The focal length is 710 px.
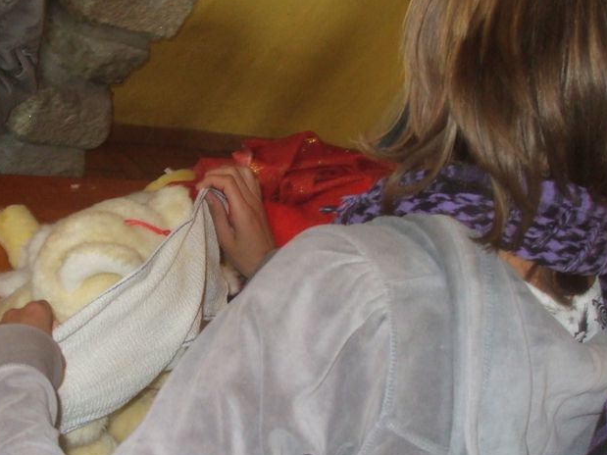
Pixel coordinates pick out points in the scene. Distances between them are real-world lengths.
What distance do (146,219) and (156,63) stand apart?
184cm

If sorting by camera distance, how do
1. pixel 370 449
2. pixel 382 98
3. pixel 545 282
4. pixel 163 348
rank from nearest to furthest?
pixel 370 449
pixel 545 282
pixel 163 348
pixel 382 98

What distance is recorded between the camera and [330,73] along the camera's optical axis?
3.35m

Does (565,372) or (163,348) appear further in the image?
(163,348)

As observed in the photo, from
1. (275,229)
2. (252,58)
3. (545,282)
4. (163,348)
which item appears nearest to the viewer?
(545,282)

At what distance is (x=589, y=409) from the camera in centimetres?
66

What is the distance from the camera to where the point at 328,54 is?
325 centimetres

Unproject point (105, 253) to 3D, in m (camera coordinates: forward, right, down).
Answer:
(0.88, -0.25, 0.03)

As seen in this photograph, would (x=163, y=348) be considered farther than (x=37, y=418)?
Yes

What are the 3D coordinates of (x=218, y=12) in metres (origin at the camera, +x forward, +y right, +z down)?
(2.73, -0.33, -0.82)

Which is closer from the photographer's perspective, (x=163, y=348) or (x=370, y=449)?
(x=370, y=449)

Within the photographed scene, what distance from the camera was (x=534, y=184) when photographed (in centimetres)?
66

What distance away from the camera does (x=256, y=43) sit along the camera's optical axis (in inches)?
116

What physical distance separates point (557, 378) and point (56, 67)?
5.00 ft

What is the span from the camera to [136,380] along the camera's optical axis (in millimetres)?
876

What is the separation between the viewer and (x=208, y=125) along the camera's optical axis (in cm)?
313

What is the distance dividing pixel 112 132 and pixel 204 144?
45cm

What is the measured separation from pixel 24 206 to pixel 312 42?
2.17 meters

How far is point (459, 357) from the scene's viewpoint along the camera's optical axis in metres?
0.57

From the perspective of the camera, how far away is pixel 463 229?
0.62m

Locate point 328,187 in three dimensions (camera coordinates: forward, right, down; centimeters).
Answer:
(136, 5, -8)

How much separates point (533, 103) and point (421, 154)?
0.12m

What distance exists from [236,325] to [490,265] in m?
0.22
